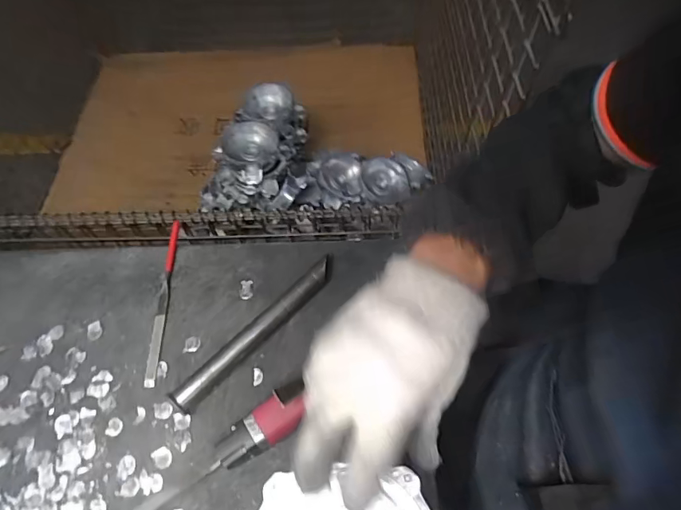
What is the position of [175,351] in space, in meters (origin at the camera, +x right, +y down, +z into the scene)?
(-0.157, 0.091, 0.424)

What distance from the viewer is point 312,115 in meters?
1.414

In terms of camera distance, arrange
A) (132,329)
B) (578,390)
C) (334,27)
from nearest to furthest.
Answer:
(578,390), (132,329), (334,27)

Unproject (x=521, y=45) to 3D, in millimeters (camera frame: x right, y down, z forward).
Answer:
(251, -290, 617)

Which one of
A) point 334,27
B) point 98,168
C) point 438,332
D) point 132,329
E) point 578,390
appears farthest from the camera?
point 334,27

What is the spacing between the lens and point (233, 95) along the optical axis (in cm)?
167.9

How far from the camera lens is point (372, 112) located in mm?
1497

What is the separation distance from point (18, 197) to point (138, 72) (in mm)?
564

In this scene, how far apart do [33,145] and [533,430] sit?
165.0 cm

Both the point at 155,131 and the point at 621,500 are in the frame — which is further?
the point at 155,131

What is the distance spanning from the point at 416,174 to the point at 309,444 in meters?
1.044

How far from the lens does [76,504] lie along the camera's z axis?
0.366 meters

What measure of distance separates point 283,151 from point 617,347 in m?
0.834

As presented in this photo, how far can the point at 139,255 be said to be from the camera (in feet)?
1.573

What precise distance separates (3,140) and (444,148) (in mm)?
1349

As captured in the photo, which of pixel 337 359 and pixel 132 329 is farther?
pixel 132 329

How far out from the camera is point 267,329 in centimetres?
41.8

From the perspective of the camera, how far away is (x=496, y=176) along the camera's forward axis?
37.8 centimetres

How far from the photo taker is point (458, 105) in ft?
3.400

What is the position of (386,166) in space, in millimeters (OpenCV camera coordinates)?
(120, -231, 1170)

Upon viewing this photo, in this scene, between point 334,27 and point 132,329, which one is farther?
point 334,27

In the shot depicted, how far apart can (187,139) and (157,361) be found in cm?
125.3

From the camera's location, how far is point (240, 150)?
3.352 feet
